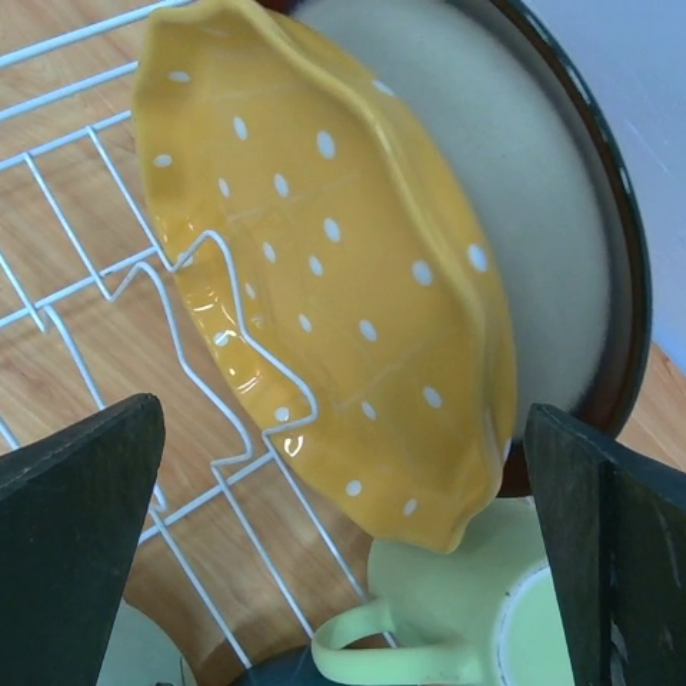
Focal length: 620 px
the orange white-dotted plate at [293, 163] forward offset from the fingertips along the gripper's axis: 7.7 centimeters
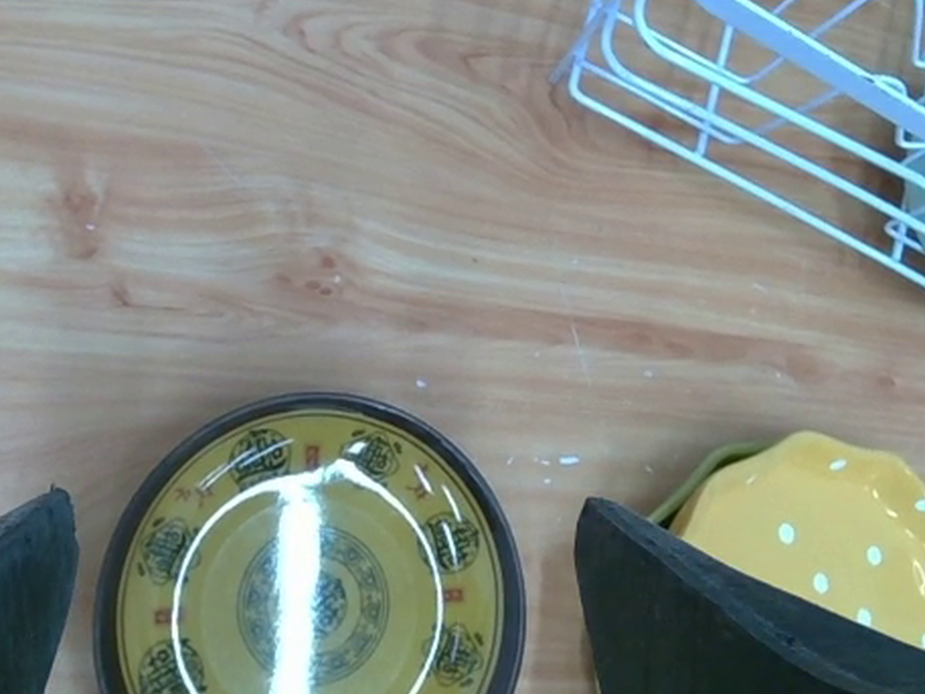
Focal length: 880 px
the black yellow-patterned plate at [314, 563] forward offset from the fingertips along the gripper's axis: 7.2 centimeters
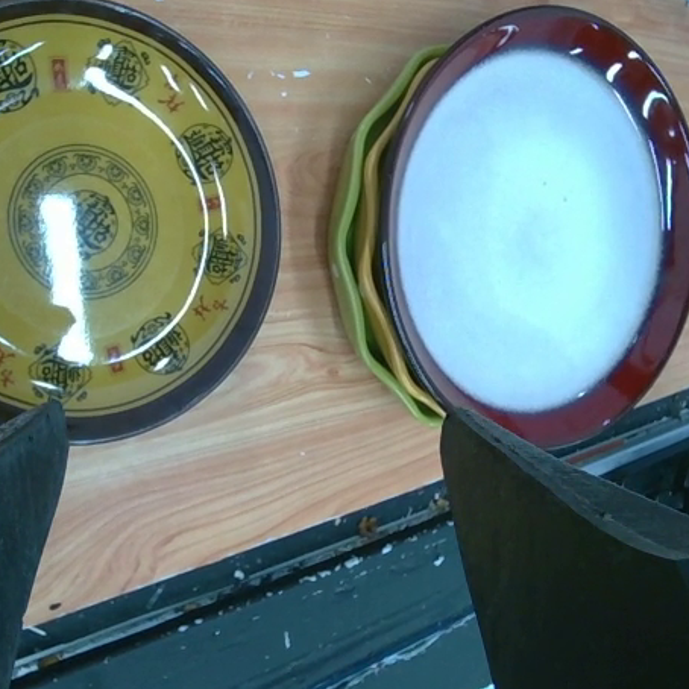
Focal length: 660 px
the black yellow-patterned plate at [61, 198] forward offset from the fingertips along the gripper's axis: 10.3 centimeters
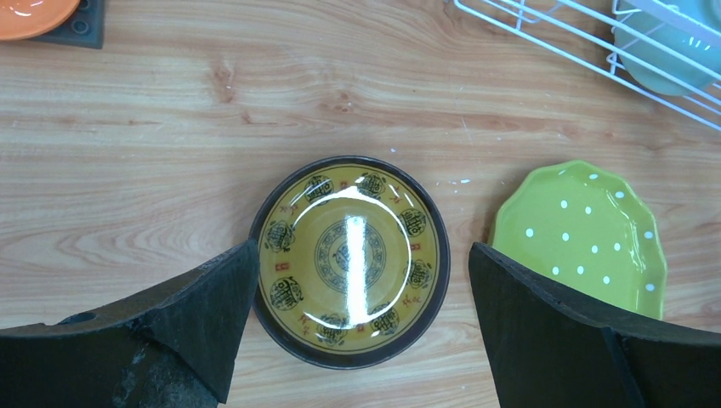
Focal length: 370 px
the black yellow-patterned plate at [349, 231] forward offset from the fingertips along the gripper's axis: 7.8 centimeters
